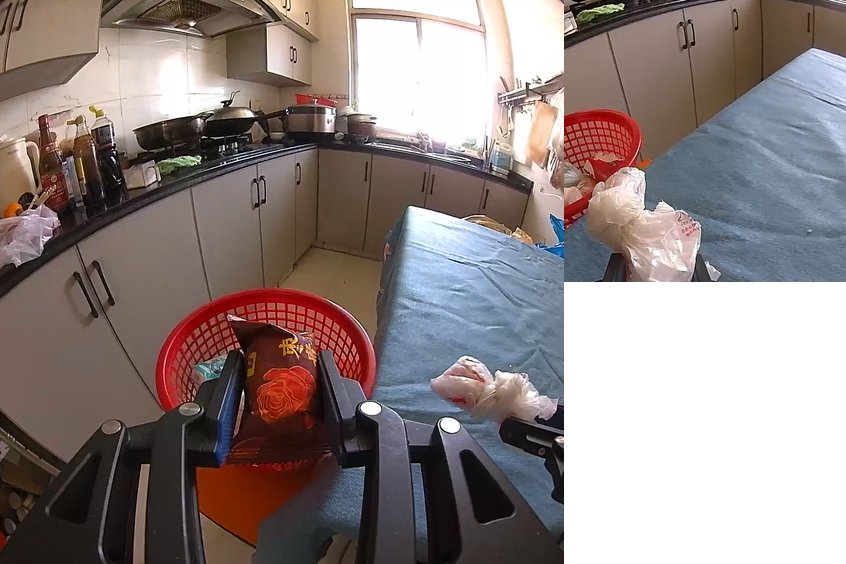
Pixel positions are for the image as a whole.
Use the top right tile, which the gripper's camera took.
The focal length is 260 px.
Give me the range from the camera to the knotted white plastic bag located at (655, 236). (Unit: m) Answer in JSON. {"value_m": 0.103}
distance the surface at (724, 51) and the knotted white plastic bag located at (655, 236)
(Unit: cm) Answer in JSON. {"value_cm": 137.2}
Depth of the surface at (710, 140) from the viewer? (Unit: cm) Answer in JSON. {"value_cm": 27.6}
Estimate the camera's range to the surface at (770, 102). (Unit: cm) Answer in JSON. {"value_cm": 34.4}
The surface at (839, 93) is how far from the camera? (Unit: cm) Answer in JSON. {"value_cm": 38.4}
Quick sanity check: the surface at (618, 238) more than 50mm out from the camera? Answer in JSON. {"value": true}
